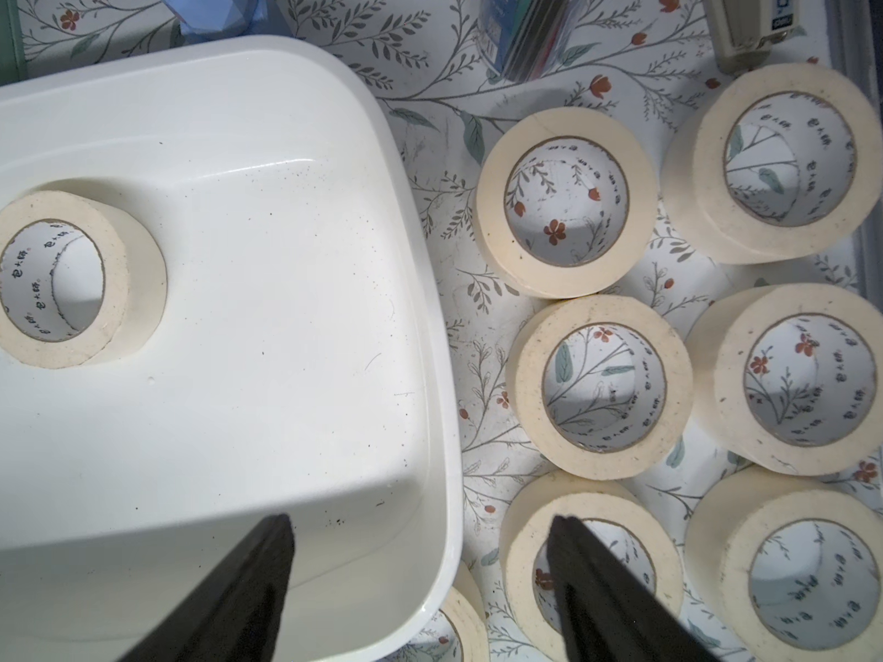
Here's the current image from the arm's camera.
The Euclidean distance from the gripper fingertips to the roll at (567, 189) is twenty-six centimetres.
